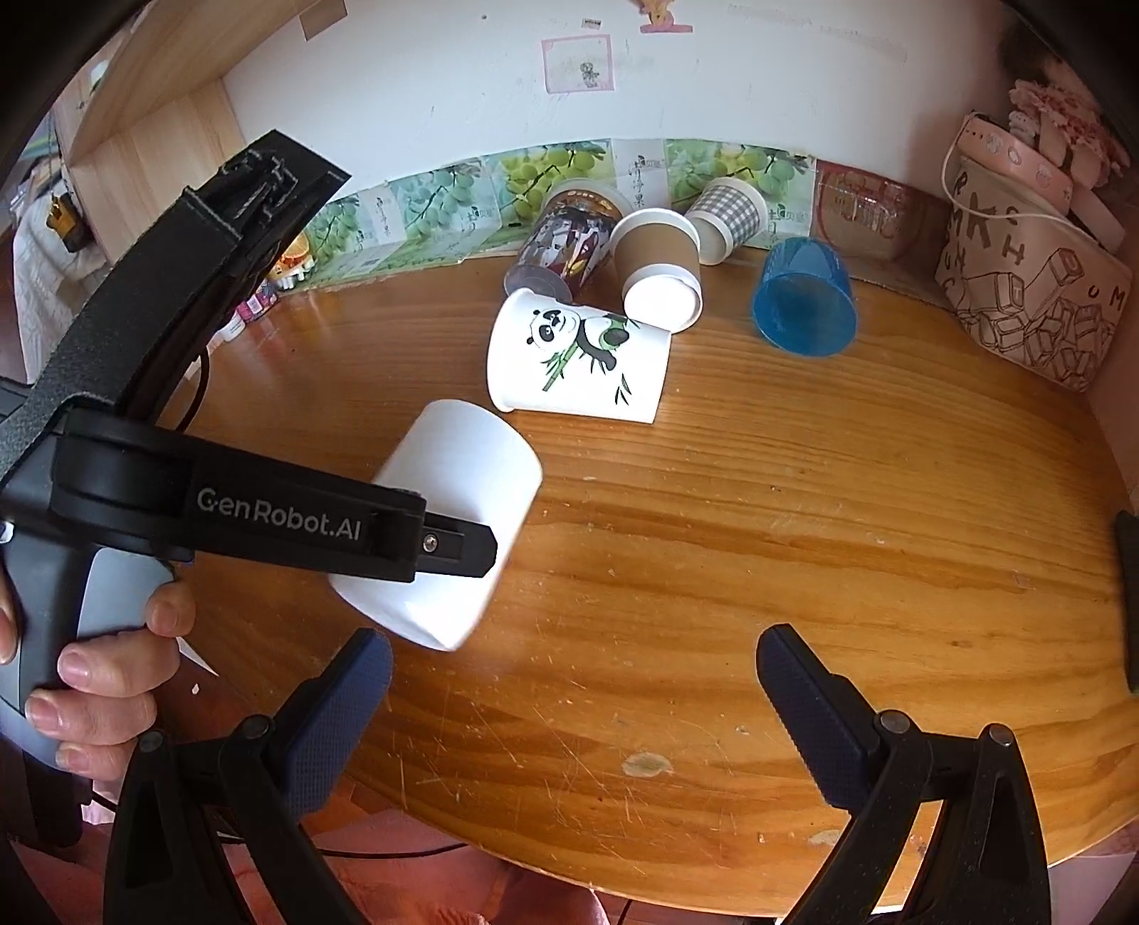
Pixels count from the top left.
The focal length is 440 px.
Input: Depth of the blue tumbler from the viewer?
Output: Measured from the camera, the blue tumbler is 254 millimetres away.
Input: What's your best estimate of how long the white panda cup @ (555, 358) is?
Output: Based on the photo, the length of the white panda cup @ (555, 358) is estimated at 87 millimetres.
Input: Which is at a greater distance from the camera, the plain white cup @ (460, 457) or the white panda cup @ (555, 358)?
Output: Measured from the camera, the farther of the plain white cup @ (460, 457) and the white panda cup @ (555, 358) is the white panda cup.
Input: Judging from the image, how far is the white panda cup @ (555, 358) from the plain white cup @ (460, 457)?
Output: The segment joining the white panda cup @ (555, 358) and the plain white cup @ (460, 457) has a length of 76 millimetres.
